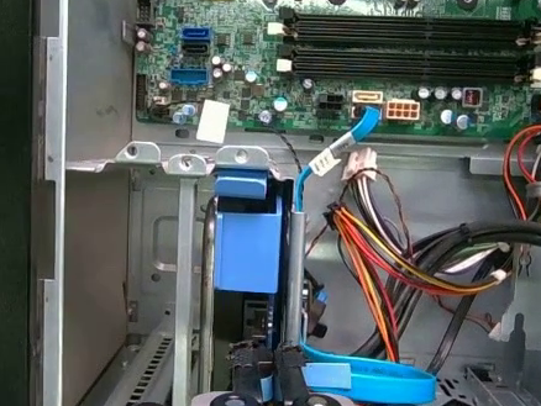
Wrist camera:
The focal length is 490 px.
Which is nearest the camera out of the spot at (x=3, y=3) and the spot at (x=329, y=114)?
the spot at (x=3, y=3)
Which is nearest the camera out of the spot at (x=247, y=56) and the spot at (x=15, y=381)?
the spot at (x=15, y=381)
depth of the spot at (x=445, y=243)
26.8 centimetres
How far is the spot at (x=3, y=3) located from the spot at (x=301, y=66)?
18.4 centimetres
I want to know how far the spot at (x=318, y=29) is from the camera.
28.9 centimetres
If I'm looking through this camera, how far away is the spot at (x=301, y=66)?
29.2 centimetres
